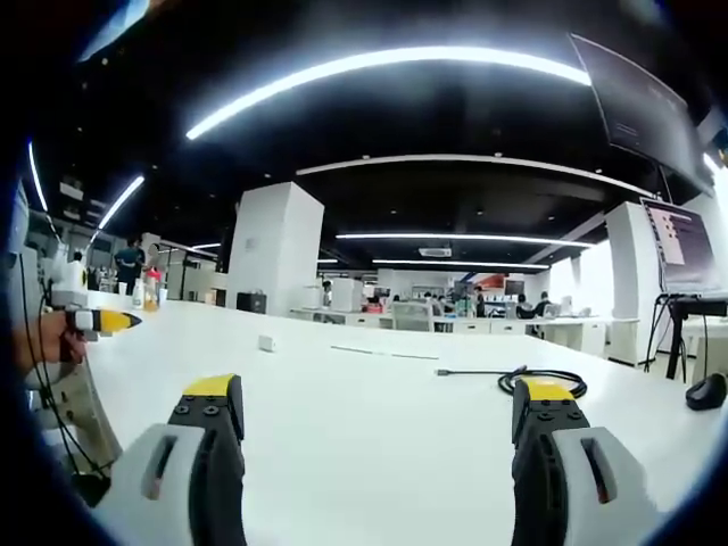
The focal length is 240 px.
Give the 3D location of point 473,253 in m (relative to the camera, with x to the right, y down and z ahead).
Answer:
(2.368, -0.578, 5.479)

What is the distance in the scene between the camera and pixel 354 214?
15.152 feet

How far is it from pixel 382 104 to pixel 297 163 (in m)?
1.54

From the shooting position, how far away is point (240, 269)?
3.21 metres

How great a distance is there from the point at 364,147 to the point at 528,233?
13.346ft

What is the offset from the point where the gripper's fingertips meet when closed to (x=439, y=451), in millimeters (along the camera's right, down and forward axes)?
(44, 96, 35)

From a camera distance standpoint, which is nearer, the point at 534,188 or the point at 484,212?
the point at 534,188

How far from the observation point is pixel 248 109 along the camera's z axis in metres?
1.91

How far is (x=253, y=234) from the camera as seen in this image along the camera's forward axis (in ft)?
10.63

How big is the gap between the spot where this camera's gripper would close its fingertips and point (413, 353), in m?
0.52

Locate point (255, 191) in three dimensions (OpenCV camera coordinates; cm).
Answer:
(-196.6, -138.7, 337.1)

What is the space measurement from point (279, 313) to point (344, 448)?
315.2cm

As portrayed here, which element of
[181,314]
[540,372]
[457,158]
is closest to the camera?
[540,372]

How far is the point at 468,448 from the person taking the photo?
6.34 inches

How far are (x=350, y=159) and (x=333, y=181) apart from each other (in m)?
0.66

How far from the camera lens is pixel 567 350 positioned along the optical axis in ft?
1.70

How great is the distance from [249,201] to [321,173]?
1.27 metres

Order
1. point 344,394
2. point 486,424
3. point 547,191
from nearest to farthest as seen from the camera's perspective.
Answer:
point 486,424 < point 344,394 < point 547,191

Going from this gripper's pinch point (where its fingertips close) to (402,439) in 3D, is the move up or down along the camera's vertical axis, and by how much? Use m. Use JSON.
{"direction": "down", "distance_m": 0.097}

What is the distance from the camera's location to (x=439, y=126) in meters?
2.27

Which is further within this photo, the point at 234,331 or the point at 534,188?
the point at 534,188

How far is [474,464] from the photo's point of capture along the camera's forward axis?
134 millimetres

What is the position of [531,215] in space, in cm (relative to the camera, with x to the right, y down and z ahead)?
(302.7, -119.5, 385.3)

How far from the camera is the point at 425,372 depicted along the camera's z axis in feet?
1.42

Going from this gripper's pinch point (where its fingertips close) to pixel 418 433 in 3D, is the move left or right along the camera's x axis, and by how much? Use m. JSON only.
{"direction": "right", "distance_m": 0.030}

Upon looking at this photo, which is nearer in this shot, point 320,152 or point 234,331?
point 234,331

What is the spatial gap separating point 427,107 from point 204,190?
3879 millimetres
